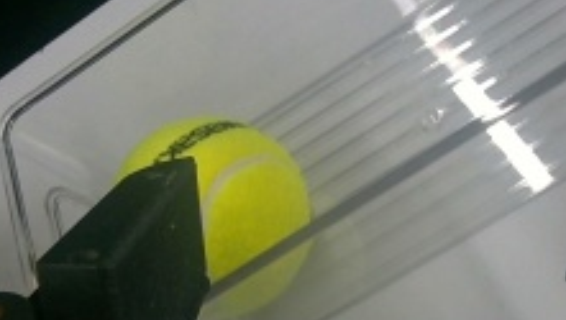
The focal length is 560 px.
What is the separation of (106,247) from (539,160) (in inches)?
6.50

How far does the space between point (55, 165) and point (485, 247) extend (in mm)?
158

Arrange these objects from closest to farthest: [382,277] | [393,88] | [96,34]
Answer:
[382,277] → [393,88] → [96,34]

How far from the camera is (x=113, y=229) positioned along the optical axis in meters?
0.079

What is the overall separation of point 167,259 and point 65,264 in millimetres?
19

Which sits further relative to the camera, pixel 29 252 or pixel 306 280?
pixel 306 280

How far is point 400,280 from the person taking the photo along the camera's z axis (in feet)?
0.644

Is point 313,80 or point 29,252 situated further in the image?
point 313,80

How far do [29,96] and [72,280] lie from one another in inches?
5.73

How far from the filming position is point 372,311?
0.645ft

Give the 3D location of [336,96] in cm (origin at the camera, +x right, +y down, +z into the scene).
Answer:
(2.3, -2.7, 23.7)

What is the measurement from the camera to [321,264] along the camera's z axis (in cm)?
21.1

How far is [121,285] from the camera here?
7.2 cm

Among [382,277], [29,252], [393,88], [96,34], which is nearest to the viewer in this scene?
[29,252]

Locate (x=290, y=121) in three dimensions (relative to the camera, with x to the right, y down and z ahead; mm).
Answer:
(4, -16, 242)

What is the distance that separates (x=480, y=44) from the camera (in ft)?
0.717

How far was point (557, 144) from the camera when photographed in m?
0.191

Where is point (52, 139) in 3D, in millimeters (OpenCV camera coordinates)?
(-83, -7, 215)

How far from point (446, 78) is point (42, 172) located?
0.153m

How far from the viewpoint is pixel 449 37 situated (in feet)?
0.740

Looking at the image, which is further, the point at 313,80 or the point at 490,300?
the point at 313,80

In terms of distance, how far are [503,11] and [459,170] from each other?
7.0cm

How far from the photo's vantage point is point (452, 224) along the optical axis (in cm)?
19.7
